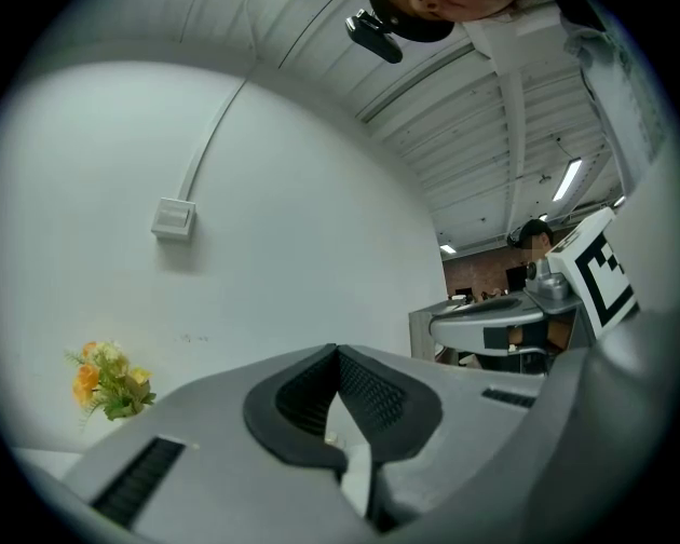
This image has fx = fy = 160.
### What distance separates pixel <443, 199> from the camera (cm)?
223.5

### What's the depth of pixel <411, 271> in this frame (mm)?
995

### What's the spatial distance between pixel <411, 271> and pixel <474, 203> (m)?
2.628

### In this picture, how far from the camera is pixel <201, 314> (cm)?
29.6

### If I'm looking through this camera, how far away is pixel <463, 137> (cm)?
113.6

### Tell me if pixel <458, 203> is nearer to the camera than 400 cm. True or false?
true

